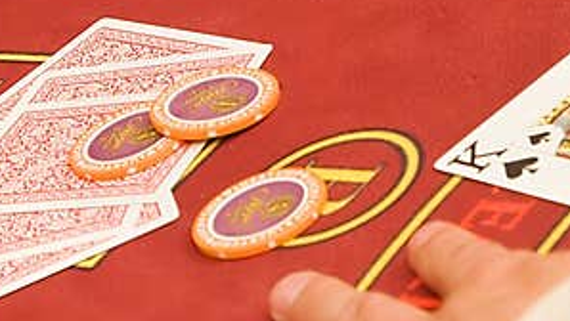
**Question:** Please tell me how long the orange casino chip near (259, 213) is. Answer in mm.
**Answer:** Approximately 38 millimeters.

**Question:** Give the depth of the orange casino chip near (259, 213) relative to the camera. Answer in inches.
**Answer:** 28.4 inches from the camera.

